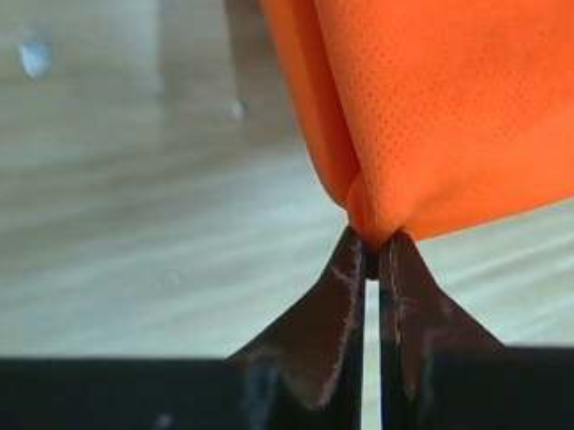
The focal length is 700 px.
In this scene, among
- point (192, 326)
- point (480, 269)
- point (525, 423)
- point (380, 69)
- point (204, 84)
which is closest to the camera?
point (525, 423)

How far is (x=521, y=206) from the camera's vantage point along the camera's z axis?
0.153m

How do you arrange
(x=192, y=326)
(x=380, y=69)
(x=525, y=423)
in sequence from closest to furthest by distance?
(x=525, y=423) < (x=380, y=69) < (x=192, y=326)

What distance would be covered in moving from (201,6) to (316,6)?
0.105 ft

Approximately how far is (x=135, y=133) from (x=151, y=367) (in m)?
0.127

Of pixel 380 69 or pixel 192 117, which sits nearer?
pixel 380 69

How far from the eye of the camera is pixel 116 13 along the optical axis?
0.479 ft

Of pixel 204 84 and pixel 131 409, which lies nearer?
pixel 131 409

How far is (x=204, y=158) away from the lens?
167 mm

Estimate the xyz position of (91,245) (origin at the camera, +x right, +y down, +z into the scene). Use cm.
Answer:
(-4.3, 0.6, 16.3)

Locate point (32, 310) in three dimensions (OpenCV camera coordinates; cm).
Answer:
(-5.5, 2.0, 16.3)

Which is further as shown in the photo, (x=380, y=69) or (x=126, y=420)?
(x=380, y=69)

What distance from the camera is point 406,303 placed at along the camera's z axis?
10.0 centimetres

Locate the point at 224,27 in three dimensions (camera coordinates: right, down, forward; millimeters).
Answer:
(-14, -42, 156)

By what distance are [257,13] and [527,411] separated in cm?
13.9

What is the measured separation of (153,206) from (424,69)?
0.232ft

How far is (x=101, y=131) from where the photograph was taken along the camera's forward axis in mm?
154

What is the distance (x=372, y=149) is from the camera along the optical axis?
0.428ft

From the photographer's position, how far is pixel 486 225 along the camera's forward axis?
0.216 meters

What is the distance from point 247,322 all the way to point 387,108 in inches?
3.21

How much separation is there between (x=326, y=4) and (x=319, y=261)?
3.23 inches

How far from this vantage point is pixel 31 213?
155 millimetres

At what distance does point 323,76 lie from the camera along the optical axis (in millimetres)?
137
